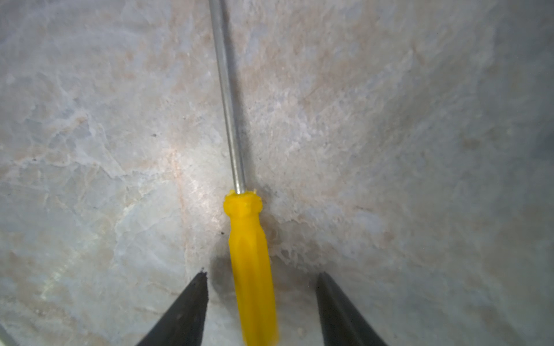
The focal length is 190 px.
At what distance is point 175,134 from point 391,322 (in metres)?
0.145

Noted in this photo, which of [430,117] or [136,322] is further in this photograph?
[136,322]

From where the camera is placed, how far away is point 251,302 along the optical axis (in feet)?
0.277

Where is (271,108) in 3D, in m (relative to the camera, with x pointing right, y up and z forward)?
(0.001, 0.029, 0.093)

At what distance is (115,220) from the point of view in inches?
4.18

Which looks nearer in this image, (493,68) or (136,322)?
(493,68)

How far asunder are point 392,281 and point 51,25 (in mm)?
209

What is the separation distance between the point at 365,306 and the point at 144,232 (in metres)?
0.124

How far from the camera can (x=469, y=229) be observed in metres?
0.093

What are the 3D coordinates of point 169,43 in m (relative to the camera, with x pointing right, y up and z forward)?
(-0.048, 0.057, 0.092)

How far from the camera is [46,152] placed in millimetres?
104

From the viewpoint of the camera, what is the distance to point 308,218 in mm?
98

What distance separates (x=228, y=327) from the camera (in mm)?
110

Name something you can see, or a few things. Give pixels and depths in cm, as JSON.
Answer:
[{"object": "screwdriver", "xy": [250, 255], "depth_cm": 8.3}]

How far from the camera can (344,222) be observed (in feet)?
0.319

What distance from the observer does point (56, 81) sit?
3.89 inches

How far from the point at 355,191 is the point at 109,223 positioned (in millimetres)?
132
